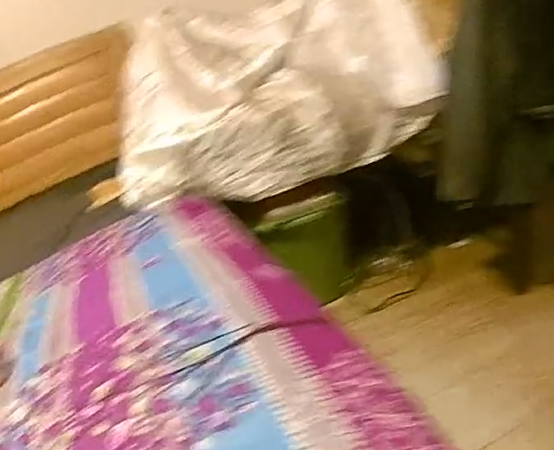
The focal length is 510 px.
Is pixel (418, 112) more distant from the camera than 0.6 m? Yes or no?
Yes.
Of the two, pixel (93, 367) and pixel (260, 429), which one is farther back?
Pixel (93, 367).
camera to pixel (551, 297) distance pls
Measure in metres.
Approximately 1.27 m.
